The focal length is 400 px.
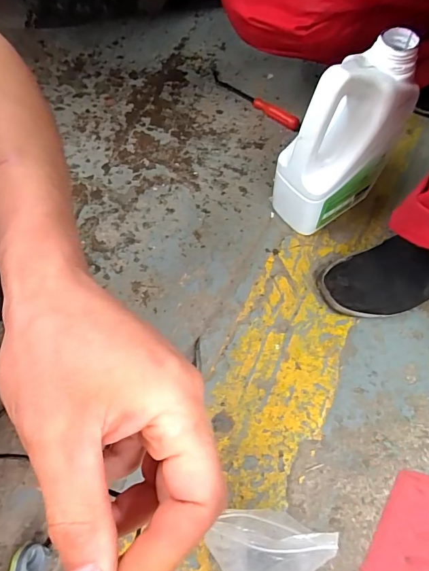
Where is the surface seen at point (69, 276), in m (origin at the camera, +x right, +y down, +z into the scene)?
(-0.068, -0.004, 0.185)

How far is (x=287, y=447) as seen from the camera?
1.571 ft

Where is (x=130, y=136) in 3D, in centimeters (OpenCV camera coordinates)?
(-14.7, -26.1, 69.6)

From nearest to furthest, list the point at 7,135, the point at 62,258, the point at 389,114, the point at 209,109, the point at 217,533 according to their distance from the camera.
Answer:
the point at 62,258 → the point at 7,135 → the point at 217,533 → the point at 389,114 → the point at 209,109

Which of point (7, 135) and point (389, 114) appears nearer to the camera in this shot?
point (7, 135)

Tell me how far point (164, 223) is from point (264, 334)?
0.235 meters

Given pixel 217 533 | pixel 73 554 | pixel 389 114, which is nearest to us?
pixel 73 554

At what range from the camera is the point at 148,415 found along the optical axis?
15.6 cm

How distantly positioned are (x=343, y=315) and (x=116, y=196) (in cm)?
39.7

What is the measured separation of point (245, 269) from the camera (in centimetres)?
58.3

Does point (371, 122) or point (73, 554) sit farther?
point (371, 122)

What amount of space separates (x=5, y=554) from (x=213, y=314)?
0.360 m

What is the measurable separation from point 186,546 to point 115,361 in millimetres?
73

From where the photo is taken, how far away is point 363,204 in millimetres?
626

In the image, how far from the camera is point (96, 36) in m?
0.801

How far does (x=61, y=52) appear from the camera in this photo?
79.1 cm

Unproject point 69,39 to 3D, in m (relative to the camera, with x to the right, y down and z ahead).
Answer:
(-0.303, -0.514, 0.824)

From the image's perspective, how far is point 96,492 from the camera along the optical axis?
15.3cm

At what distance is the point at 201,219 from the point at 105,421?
49.1 centimetres

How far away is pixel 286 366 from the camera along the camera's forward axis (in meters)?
0.521

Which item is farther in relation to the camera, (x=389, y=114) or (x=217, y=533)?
(x=389, y=114)

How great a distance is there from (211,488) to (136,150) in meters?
0.630

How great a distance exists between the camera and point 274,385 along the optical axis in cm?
51.0
